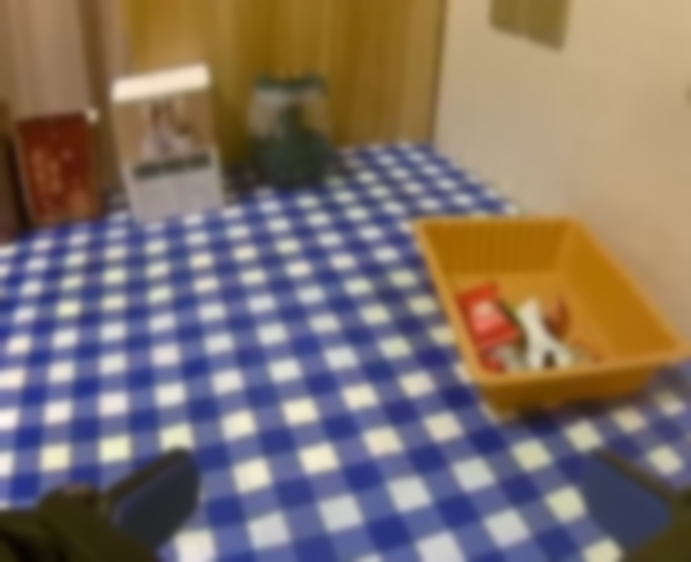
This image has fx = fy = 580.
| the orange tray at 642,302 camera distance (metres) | 0.527 |
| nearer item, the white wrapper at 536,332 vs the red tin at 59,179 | white wrapper |
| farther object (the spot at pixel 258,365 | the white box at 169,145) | white box at 169,145 |
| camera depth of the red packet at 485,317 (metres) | 0.531 |
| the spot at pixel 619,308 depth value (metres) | 0.561 |
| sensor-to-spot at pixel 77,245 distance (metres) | 0.736 |
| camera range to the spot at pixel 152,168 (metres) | 0.751 |
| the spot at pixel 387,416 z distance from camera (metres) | 0.493 |
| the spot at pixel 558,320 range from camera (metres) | 0.569 |
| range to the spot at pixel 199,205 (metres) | 0.801 |
